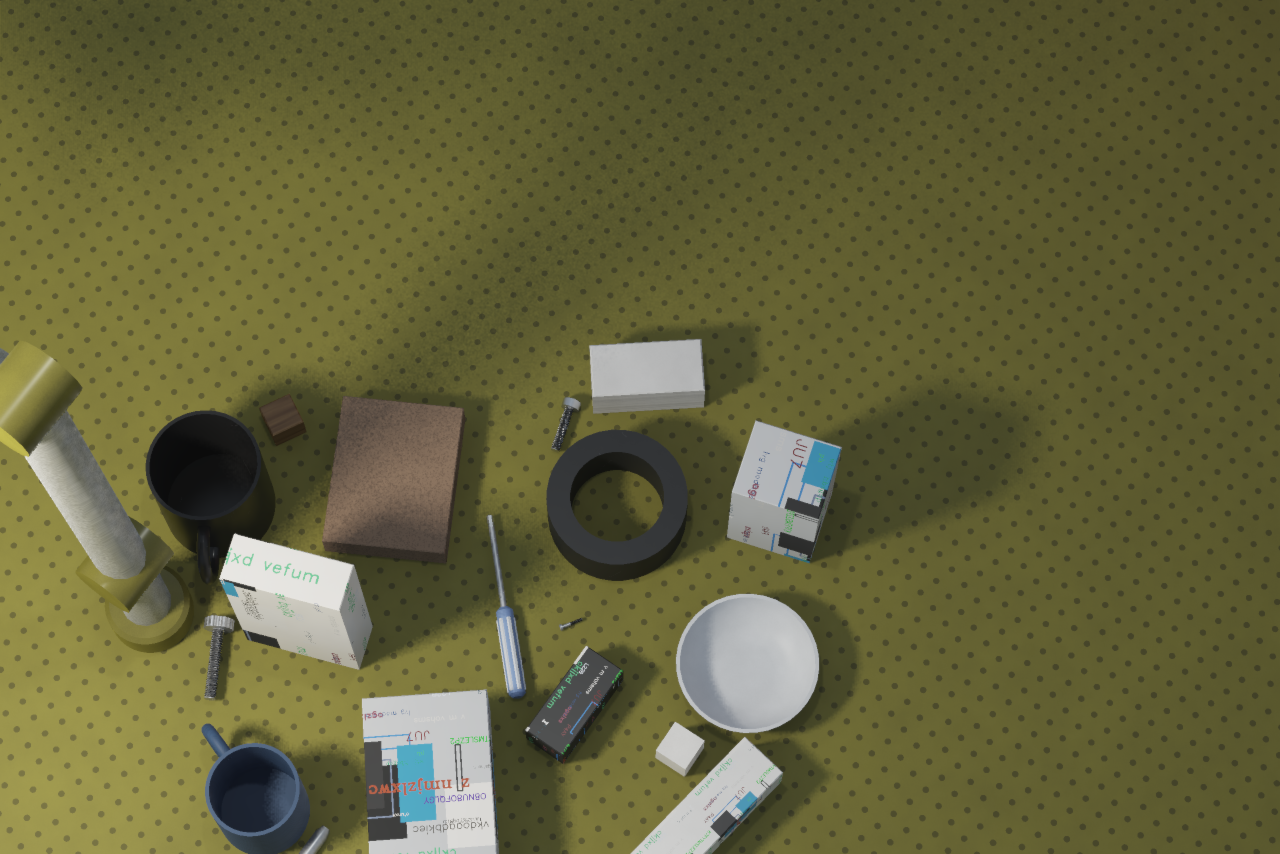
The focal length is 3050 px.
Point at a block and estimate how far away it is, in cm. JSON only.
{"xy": [647, 376], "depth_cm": 249.7}
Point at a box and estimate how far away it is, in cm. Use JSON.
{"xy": [297, 601], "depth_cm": 229.9}
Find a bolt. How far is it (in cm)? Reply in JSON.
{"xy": [565, 420], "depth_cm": 252.1}
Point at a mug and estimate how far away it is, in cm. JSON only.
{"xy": [210, 485], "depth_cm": 250.8}
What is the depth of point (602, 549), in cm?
244.7
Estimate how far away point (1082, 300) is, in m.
2.569
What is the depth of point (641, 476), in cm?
251.6
